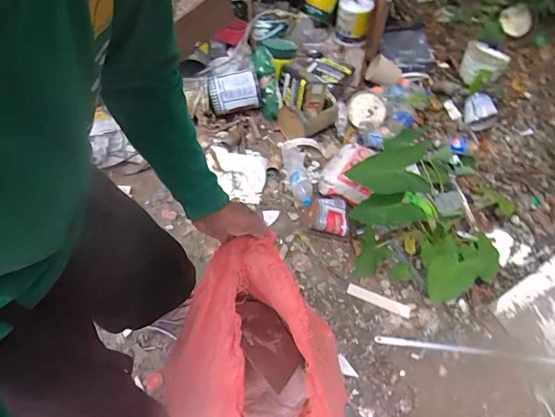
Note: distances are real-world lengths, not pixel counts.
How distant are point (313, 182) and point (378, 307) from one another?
20.37 inches

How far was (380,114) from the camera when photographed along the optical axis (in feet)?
5.61

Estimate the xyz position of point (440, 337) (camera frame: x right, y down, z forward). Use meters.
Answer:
(0.516, 0.407, 1.243)

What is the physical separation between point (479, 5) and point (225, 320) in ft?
7.08

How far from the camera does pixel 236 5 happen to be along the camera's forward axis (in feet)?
6.22

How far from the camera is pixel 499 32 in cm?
180.5

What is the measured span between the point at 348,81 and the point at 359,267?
95.2cm

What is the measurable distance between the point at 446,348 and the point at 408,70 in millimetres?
1224

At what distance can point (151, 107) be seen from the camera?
50.2 cm

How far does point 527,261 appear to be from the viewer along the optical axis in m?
1.37

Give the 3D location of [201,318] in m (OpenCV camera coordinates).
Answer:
(-0.135, 0.194, 0.698)

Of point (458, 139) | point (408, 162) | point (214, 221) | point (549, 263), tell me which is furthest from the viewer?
point (458, 139)

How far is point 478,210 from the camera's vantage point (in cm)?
149.2

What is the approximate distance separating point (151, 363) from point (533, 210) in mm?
1426

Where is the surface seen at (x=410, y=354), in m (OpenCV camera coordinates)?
(0.411, 0.450, 1.216)

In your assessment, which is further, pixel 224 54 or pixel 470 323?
pixel 224 54

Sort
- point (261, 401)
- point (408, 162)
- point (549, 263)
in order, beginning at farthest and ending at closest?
1. point (549, 263)
2. point (408, 162)
3. point (261, 401)

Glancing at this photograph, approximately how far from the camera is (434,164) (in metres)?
1.50

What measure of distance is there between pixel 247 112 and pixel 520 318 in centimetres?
126.5

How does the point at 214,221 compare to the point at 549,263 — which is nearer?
the point at 214,221

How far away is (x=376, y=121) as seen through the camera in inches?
67.57

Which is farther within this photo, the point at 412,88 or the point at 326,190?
the point at 412,88

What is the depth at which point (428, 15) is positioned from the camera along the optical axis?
6.958ft
